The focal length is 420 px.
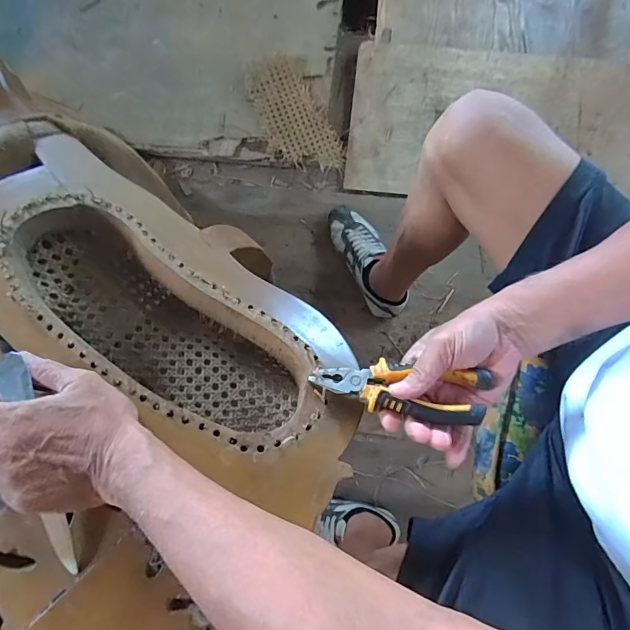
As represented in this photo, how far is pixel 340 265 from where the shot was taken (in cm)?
97.2

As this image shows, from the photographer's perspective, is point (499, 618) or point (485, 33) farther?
point (485, 33)

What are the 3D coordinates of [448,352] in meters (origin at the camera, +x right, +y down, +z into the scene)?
(0.116, 0.033, 0.364)

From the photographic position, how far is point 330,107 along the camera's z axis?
1.016 metres

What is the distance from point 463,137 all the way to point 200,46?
0.888 meters

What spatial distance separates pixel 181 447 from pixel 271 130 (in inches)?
33.29

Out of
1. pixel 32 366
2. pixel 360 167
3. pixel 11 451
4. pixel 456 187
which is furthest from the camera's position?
pixel 360 167

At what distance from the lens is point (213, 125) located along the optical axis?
1.012 meters

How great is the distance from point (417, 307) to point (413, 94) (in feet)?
1.713

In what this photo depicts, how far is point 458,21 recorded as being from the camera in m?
1.067

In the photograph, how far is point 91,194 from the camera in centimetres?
45.9

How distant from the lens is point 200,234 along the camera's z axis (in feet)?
1.569

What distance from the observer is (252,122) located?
3.307 ft

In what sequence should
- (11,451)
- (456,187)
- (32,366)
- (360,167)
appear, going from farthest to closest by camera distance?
(360,167) → (456,187) → (32,366) → (11,451)

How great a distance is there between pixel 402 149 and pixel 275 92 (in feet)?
1.111

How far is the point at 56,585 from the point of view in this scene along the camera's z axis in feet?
1.077

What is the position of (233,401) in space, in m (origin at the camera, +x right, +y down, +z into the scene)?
(-0.087, 0.092, 0.446)

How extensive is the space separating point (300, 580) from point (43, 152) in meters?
0.522

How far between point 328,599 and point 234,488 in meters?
0.177

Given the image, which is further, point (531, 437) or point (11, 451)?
point (531, 437)

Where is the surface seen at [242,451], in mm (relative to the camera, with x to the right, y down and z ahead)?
(-64, 120, 368)

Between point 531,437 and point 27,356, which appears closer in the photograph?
point 27,356

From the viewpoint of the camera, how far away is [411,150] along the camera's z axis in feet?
3.248
